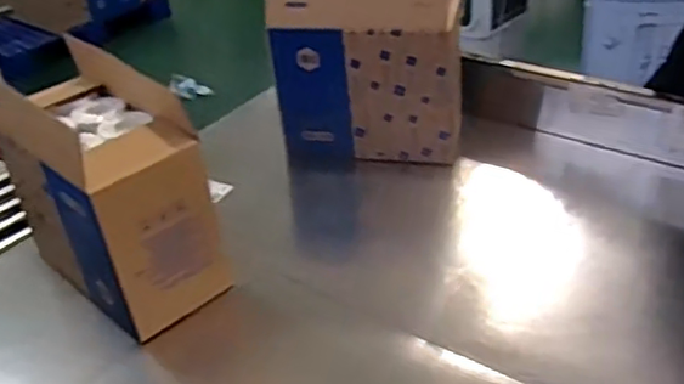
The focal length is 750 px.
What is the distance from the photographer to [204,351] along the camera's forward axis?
1.35 m

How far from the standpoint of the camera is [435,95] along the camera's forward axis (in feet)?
5.56

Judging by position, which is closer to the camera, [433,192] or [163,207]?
[163,207]

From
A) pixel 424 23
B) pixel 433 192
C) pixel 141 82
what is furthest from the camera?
pixel 433 192

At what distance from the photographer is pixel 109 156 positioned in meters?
1.23

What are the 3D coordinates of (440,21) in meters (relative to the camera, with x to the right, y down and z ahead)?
(0.211, -0.366, 1.593)

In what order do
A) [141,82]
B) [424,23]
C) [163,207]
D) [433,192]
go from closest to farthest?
[163,207] < [141,82] < [424,23] < [433,192]

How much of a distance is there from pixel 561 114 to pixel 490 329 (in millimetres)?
582

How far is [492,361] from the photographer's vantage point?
4.916 ft

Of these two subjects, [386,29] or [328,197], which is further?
[328,197]

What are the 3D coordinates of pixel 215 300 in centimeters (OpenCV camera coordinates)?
(-24.1, 20.8, 143.9)

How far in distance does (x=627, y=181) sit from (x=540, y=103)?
28.3 cm

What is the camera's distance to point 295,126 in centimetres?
182.9

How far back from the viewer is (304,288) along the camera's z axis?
55.31 inches

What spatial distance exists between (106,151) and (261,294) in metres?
0.40

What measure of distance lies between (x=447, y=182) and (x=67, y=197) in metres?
0.89

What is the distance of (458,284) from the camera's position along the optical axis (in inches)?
57.48

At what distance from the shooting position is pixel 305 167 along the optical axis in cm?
188.3

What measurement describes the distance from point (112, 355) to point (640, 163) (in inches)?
48.33

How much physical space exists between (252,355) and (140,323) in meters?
0.21

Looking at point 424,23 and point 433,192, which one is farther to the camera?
point 433,192

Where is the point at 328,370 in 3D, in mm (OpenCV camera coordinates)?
(-22, 298, 1257)

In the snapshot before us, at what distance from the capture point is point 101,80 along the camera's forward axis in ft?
4.92
